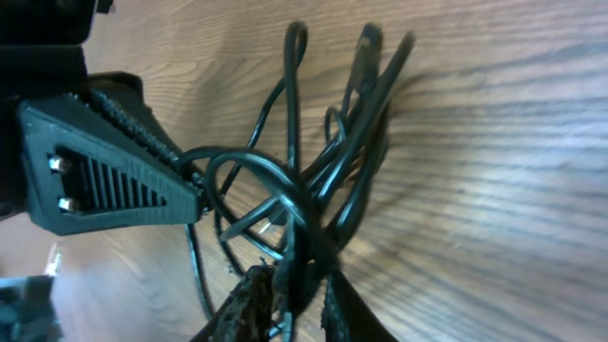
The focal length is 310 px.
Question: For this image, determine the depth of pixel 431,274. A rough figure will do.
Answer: 17 cm

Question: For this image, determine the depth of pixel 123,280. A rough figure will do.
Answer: 45 cm

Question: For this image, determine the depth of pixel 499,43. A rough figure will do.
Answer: 16 cm

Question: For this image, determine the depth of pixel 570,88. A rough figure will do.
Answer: 14 cm

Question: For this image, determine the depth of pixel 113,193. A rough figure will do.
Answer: 14 cm

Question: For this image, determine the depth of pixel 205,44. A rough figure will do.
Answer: 37 cm

